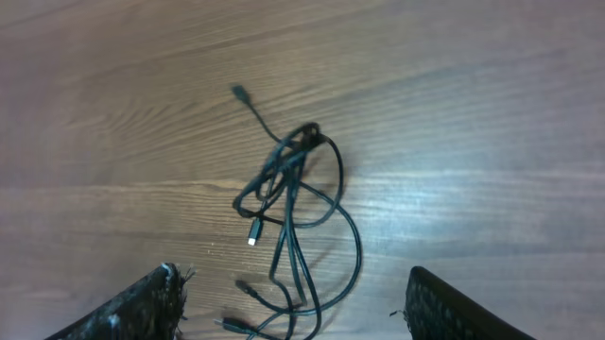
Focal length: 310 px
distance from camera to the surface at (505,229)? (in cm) It's about 29.4 cm away.
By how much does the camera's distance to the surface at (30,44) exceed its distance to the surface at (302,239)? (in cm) Depth difference is 28.2 cm.
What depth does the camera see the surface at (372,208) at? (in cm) The depth is 33.9 cm.
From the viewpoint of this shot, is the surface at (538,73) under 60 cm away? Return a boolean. true
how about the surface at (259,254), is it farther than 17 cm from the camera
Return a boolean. true
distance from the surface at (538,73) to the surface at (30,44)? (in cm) Approximately 89.1 cm.
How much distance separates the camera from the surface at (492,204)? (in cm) About 30.1 cm.
